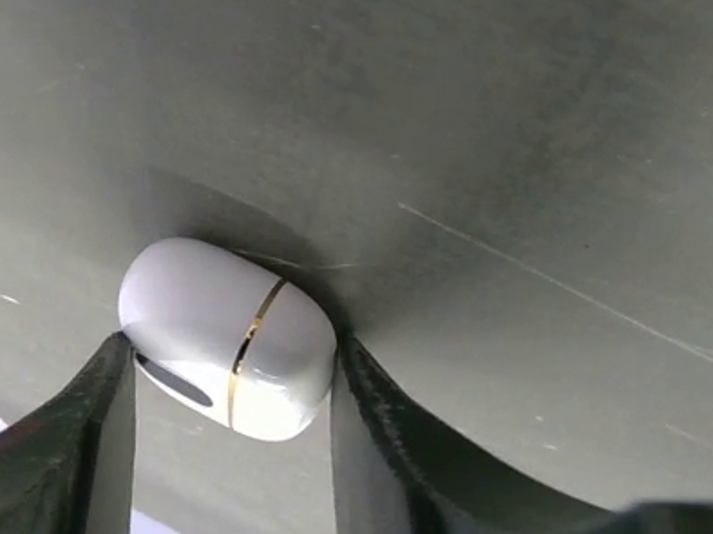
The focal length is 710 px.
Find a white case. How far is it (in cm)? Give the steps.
Pixel: (227, 335)
Edges: (123, 282), (327, 392)
Size in the image = √((327 - 123)² + (392 - 282)²) = 232 px
Actual size ≈ 4.3 cm
Depth = focal length × actual size / size in the image = 710 × 4.3 / 232 = 13.2 cm
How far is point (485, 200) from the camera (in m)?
0.091
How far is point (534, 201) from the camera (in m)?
0.087
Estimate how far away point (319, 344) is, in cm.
12.8
